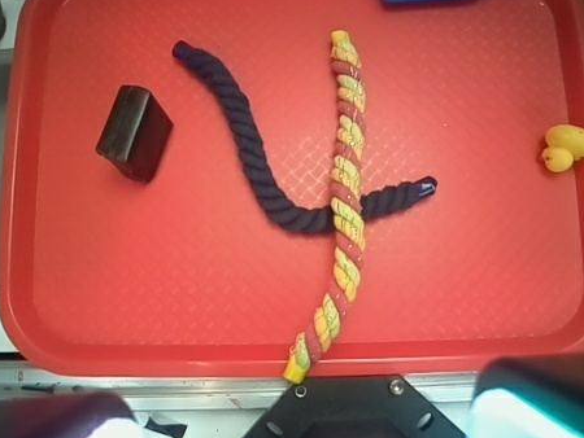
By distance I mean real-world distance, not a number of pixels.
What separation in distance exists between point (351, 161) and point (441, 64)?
10.8 centimetres

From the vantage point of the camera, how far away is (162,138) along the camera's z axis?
0.29 metres

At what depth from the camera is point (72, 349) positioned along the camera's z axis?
27.4 cm

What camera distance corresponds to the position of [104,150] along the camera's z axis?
0.847 feet

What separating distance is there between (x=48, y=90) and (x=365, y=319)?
0.890 feet

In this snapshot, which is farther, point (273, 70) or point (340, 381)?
point (273, 70)

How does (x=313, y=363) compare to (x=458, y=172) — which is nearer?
(x=313, y=363)

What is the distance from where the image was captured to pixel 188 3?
313 millimetres

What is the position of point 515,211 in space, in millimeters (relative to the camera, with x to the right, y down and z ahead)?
(156, -6, 289)

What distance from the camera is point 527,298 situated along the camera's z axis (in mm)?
280

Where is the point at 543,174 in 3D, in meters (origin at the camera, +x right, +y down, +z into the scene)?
(0.178, -0.033, 0.294)

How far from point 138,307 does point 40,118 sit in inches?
5.87

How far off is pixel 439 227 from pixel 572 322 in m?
0.12

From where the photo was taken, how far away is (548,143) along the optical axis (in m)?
0.29

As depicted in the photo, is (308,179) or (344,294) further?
(308,179)

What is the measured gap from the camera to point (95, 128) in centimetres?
29.9

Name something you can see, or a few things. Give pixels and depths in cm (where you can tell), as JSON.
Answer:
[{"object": "ribbed red plastic tray", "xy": [182, 309], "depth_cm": 28.0}, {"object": "long multicolored rope", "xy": [341, 200]}, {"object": "dark navy blue twisted rope", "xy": [255, 152]}]

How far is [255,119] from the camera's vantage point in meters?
0.30
